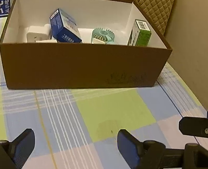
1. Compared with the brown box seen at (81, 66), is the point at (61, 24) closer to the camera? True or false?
false
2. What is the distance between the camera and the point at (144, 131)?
37.8 cm.
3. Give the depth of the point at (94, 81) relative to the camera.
About 40.9 cm from the camera.
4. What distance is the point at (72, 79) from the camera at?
Looks like 39.1 cm.
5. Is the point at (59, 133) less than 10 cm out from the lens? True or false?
false
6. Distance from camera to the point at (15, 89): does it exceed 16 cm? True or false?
true
